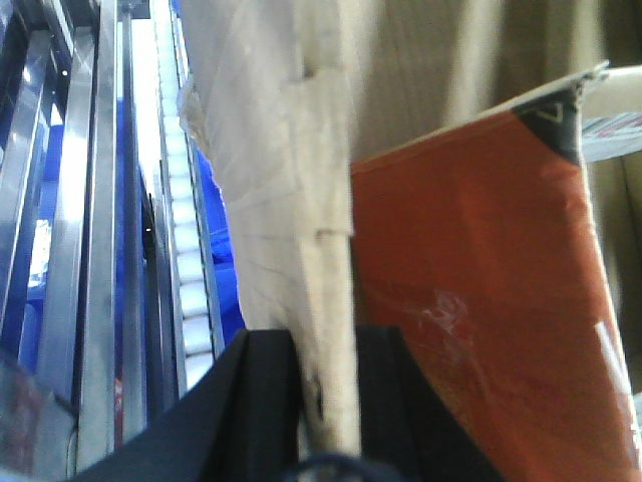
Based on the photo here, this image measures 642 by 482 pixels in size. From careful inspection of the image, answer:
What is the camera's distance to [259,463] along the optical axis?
6.9cm

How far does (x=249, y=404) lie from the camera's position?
8.2 cm

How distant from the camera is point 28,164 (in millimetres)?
483

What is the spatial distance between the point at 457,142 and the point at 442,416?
0.092m

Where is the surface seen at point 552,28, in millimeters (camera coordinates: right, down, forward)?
(150, -118, 311)

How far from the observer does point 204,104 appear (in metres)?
0.194

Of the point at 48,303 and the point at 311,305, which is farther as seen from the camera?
the point at 48,303

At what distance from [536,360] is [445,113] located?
17.8 centimetres

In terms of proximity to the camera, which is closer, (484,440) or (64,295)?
(484,440)

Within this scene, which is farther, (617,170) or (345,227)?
(617,170)

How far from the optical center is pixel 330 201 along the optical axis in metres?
0.077

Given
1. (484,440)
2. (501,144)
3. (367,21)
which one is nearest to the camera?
(501,144)

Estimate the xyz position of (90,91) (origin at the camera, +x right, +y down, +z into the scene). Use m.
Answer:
(-0.248, -0.144, 0.567)

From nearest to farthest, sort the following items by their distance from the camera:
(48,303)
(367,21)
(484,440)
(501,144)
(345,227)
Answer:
(345,227) < (501,144) < (484,440) < (367,21) < (48,303)

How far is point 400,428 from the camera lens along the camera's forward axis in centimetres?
7.3

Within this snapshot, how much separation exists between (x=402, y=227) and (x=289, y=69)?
5.46 inches

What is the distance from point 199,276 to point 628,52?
1.218 feet

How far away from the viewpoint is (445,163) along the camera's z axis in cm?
16.0

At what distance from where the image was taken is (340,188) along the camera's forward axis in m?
0.076

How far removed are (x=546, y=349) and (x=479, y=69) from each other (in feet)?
0.672

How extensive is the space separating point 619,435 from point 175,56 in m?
0.630

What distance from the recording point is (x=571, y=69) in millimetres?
310

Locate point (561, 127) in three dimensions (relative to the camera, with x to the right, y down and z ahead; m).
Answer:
(0.059, -0.021, 0.116)
